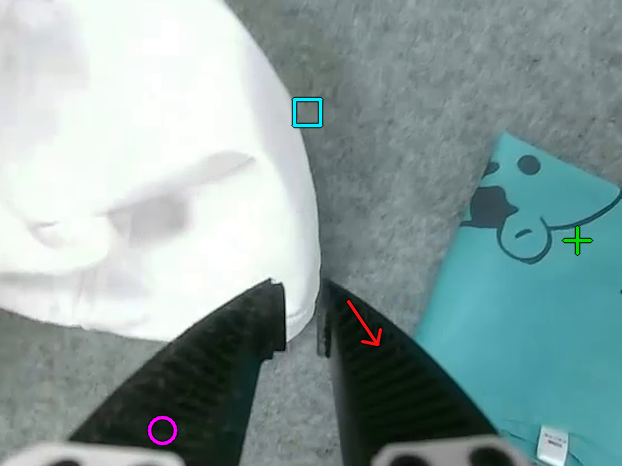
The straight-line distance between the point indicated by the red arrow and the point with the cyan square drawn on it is 16 centimetres.
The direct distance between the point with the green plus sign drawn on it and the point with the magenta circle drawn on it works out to 22 centimetres.
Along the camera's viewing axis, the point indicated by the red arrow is 11 centimetres out.
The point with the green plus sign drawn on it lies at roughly 24 centimetres from the camera.
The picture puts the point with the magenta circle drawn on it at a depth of 8 centimetres.
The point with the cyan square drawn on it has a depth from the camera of 24 centimetres.
